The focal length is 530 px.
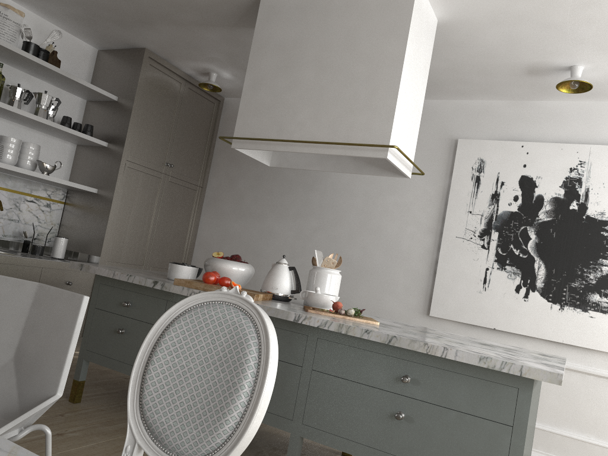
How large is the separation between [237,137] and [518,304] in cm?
218

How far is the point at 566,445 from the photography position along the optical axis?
3296 millimetres

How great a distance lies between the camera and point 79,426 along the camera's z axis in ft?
7.99

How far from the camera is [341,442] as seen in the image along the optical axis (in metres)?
2.06

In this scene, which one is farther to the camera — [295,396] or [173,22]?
[173,22]

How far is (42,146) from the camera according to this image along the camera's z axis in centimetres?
401

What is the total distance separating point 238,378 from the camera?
109 centimetres

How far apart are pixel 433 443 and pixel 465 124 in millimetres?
2648

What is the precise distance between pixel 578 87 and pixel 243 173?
274 centimetres

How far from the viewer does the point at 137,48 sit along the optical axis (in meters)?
4.13

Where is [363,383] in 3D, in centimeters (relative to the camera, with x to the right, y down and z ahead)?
(23, 61, 206)

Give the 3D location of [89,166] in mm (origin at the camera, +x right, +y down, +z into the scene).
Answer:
(-1699, -486, 4168)

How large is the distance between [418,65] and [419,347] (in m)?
1.51

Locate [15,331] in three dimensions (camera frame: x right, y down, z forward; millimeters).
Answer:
(-733, 263, 1339)

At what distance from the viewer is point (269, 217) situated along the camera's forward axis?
4.58 metres

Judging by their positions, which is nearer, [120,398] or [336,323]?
[336,323]

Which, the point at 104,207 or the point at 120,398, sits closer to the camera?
the point at 120,398

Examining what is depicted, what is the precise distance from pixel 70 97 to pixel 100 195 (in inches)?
32.9

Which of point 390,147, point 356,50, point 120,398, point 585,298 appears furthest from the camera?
point 585,298

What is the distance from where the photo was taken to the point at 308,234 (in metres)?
4.37

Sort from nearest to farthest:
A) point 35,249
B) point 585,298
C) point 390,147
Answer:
point 390,147
point 585,298
point 35,249

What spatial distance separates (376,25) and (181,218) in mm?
2753

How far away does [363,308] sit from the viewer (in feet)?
13.3
